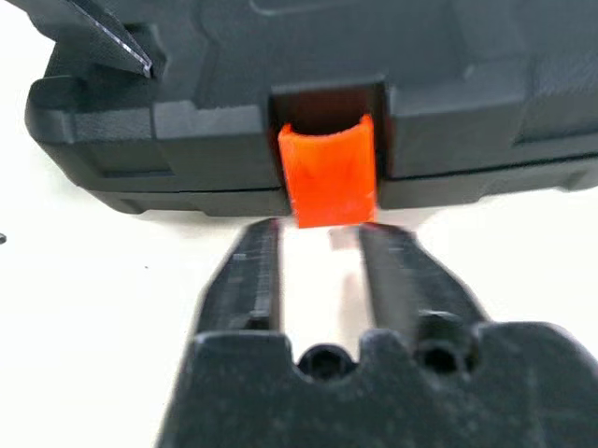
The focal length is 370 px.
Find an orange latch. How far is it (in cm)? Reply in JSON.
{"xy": [329, 168], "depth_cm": 11.7}
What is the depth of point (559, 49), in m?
0.11
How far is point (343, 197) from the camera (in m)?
0.12
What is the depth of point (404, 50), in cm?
11.6
